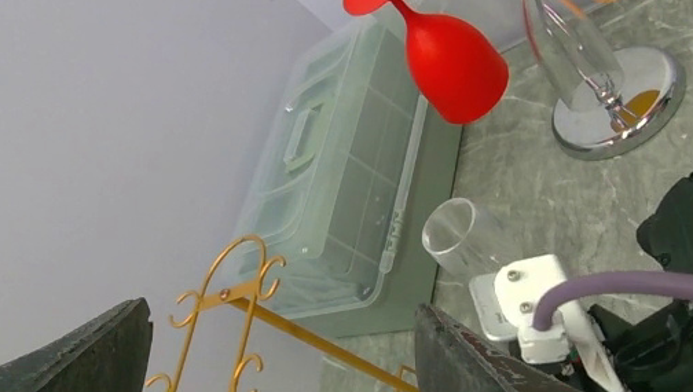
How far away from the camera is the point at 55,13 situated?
739 mm

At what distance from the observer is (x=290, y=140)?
0.821 metres

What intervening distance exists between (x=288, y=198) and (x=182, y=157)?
0.557 feet

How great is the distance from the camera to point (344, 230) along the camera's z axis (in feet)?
2.244

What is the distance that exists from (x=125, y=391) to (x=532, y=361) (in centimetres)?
19.7

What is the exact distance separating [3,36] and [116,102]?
14.7 centimetres

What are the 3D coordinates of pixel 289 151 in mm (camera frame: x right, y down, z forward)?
(-78, -58, 801)

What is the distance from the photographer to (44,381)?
0.086 meters

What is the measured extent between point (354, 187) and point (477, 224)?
0.685ft

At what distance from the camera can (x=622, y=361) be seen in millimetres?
297

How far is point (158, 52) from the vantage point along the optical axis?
2.692ft

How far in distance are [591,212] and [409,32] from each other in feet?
0.941

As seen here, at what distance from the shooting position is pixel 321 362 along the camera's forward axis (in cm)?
86.2

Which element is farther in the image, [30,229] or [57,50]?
[57,50]

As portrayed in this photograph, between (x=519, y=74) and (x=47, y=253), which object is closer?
(x=47, y=253)

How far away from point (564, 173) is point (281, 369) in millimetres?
451

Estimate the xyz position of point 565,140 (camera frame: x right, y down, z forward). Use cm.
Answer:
(25.8, -6.3, 72.9)

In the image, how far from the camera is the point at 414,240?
2.441ft

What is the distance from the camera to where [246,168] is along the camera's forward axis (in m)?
0.868

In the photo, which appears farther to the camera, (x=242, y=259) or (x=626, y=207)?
(x=242, y=259)

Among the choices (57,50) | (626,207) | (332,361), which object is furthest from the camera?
(332,361)

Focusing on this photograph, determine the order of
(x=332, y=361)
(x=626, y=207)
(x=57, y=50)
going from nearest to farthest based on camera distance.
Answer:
1. (x=626, y=207)
2. (x=57, y=50)
3. (x=332, y=361)

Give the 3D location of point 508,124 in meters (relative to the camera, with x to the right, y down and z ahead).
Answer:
(0.219, -0.096, 0.842)
